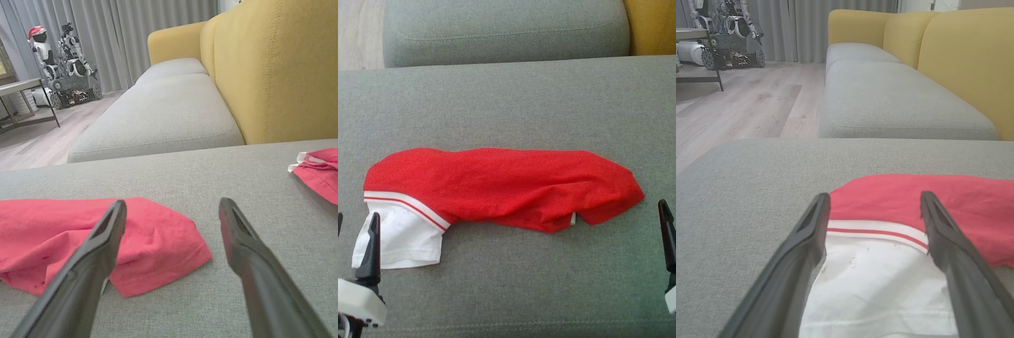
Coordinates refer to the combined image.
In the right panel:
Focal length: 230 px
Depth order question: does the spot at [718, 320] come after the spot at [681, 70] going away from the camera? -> no
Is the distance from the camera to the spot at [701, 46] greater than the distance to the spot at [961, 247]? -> yes
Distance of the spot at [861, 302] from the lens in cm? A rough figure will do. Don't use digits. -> eighteen centimetres
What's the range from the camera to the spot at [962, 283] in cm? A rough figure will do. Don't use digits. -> six centimetres
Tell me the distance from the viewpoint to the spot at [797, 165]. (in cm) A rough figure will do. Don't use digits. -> thirty-nine centimetres
